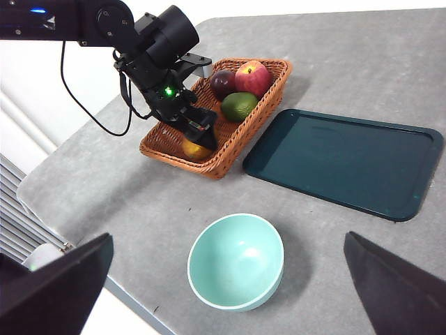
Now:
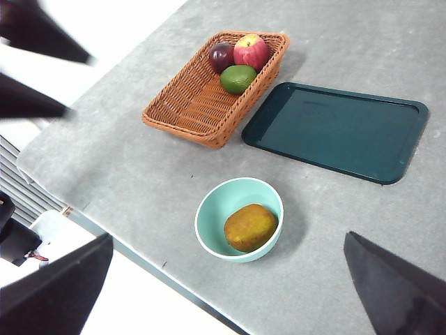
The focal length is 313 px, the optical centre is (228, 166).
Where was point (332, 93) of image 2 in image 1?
[337, 120]
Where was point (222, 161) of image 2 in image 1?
[222, 193]
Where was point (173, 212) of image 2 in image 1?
[168, 249]
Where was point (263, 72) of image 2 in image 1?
[264, 99]
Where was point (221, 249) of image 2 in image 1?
[216, 296]
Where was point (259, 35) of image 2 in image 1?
[261, 62]
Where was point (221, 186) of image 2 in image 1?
[218, 223]
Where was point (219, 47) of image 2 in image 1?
[220, 75]
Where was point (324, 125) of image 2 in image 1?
[330, 155]
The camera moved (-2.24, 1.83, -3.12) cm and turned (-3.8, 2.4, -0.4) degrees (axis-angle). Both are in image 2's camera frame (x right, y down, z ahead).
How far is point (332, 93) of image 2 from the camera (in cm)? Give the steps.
Match in image 1: (337, 120)
Lens distortion: small
Without the rotation = (337, 120) rotated by (3.8, -2.4, 0.4) degrees = (324, 100)
Parallax in x = 324 − 332 = -8 px, too small to triangulate
Estimated depth ≈ 56.2 cm
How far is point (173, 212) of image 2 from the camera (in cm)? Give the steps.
Match in image 1: (168, 249)
Lens distortion: small
Without the rotation = (168, 249) rotated by (3.8, -2.4, 0.4) degrees = (155, 227)
Parallax in x = 155 − 173 = -18 px
Pixels from centre = 155 − 228 = -73 px
Depth = (focal length × move right − pixels from centre × move ahead) / parallax = (313 × (-2.24) − (-73) × (-3.12)) / (-18) = (-701.12 − 227.76) / (-18) = -928.88 / (-18) = 51.6 cm
